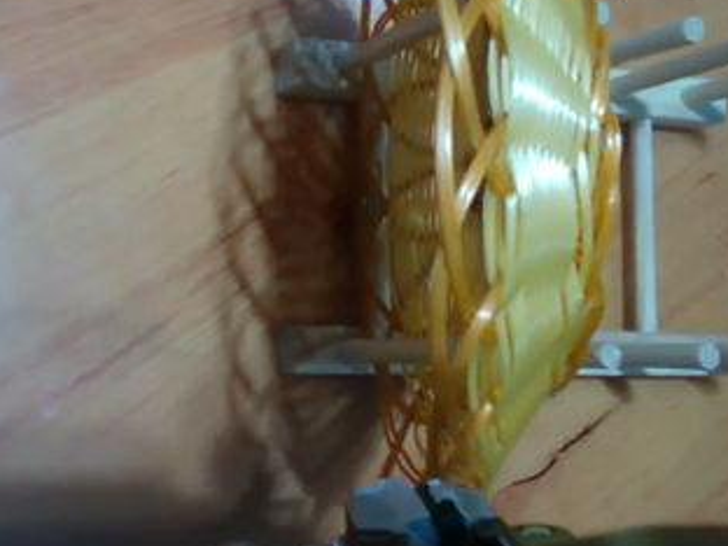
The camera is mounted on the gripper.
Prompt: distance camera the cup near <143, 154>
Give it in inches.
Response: not visible

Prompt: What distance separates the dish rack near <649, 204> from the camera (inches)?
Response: 19.2 inches

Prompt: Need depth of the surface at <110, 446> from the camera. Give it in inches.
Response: 15.1 inches

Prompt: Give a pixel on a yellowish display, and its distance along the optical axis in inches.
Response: can't see any yellowish display

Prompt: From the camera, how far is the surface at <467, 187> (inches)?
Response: 8.6 inches

